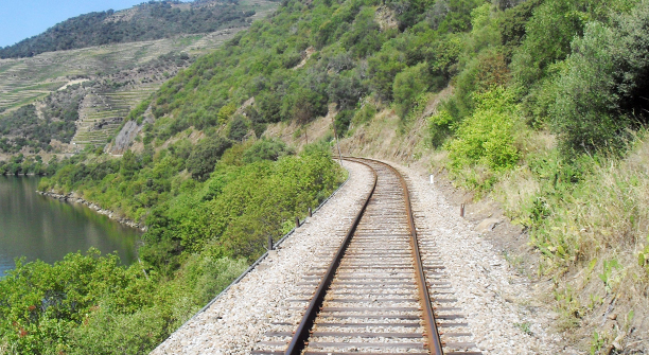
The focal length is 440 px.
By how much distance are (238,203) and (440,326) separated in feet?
69.5

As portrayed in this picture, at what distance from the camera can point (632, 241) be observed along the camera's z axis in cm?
583

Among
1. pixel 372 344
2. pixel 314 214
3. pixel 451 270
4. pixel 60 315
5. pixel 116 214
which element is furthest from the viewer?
pixel 116 214

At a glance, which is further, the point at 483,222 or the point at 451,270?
the point at 483,222

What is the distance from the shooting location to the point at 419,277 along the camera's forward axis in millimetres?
7324

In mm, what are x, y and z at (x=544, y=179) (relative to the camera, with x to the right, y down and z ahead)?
(5212, 47, 10568)

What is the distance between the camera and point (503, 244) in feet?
30.9

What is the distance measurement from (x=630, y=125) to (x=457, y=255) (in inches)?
170

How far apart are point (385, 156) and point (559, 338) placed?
103 feet

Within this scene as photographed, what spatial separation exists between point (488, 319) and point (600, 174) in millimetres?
3707

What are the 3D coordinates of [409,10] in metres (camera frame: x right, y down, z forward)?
(10.12, -19.90, 52.32)

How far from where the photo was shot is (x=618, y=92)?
29.8ft

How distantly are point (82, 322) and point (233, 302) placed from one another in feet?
43.4

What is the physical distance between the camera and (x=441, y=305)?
6.33 meters

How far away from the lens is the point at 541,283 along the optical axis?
22.9 ft

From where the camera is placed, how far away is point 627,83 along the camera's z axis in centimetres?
889

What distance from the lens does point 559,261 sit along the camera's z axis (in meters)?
6.96

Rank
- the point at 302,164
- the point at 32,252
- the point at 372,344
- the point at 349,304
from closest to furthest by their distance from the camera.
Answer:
the point at 372,344
the point at 349,304
the point at 302,164
the point at 32,252

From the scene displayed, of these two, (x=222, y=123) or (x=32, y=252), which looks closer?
(x=32, y=252)

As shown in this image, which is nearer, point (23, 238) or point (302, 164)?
point (302, 164)

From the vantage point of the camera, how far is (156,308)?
15.0 m

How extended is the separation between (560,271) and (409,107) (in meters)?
29.9

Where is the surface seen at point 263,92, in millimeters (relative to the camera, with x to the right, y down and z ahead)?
(-8721, -12119, 62880)
